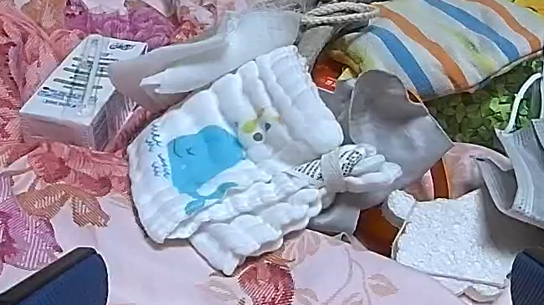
Moving the white whale cloth at (234, 170) over to the pastel striped cloth at (449, 42) requires a horizontal shift in the frame to the right.
Along the image's vertical axis, the white whale cloth at (234, 170) is displaced from the pastel striped cloth at (449, 42) in this direction: down.
